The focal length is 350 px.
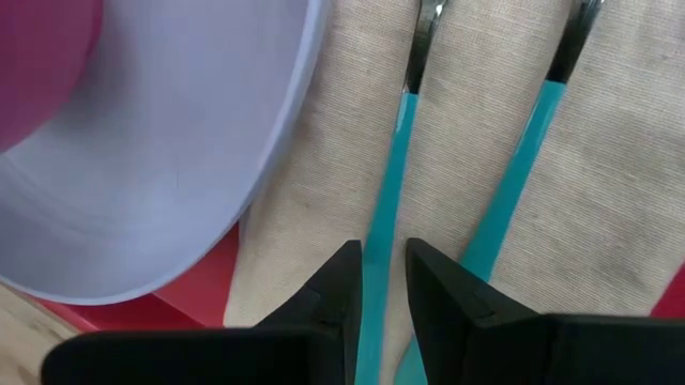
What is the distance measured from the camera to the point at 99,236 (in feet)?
0.49

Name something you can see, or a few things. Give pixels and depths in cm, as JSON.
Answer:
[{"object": "tan napkin", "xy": [470, 139], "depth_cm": 10.0}, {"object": "plate", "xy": [238, 160], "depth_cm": 12.7}]

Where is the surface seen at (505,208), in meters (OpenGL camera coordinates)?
(0.045, -0.004, -0.099)

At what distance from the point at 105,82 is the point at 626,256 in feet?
0.62

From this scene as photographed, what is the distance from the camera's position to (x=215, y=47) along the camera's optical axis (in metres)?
0.12

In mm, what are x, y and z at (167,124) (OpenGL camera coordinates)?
(-71, 27, -135)

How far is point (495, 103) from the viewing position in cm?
9.6

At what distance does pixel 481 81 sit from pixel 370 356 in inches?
3.76

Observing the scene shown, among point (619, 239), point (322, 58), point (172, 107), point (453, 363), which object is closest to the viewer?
point (453, 363)

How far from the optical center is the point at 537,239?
3.78 inches

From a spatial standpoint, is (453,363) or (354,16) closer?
(453,363)

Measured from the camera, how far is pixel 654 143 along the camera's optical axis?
8.3 cm

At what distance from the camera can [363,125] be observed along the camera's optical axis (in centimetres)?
11.0

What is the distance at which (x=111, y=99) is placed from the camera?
142 millimetres

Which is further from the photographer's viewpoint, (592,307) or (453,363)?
(592,307)

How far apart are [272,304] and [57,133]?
5.00 inches

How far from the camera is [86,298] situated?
137 millimetres

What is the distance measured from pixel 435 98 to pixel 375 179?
30 millimetres
